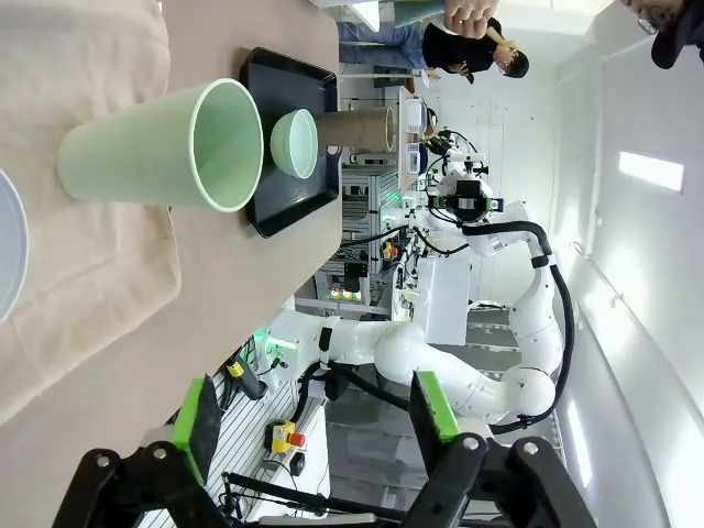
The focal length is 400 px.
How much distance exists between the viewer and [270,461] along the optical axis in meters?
1.02

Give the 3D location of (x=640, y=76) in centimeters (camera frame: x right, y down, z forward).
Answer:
(217.9, -144.7, 215.9)

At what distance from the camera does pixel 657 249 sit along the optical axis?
213.6 cm

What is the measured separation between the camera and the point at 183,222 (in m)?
0.44

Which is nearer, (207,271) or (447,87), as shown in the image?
(207,271)

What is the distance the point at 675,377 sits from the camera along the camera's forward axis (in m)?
1.74

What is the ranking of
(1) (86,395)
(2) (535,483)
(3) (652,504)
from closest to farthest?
1. (2) (535,483)
2. (1) (86,395)
3. (3) (652,504)

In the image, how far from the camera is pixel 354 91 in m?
3.85

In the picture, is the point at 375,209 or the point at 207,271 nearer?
the point at 207,271

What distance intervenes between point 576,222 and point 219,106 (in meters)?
4.32

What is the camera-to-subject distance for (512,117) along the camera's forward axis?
14.769ft

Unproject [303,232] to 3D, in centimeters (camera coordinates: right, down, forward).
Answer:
(-9.4, -7.5, 80.2)

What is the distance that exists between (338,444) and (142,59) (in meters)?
3.90

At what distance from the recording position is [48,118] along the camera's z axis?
0.783ft

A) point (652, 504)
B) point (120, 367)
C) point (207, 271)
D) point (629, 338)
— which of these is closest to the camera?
point (120, 367)

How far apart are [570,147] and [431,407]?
478.7 cm

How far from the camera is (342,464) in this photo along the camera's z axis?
3.52 m

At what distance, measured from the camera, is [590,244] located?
3.38m

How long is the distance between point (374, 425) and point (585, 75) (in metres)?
4.23

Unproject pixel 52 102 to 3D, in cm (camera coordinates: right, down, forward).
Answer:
(-24.0, -13.5, 23.8)

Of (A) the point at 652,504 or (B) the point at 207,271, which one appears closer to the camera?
(B) the point at 207,271

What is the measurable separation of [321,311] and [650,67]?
9.965 feet

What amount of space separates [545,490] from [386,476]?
3.82 meters
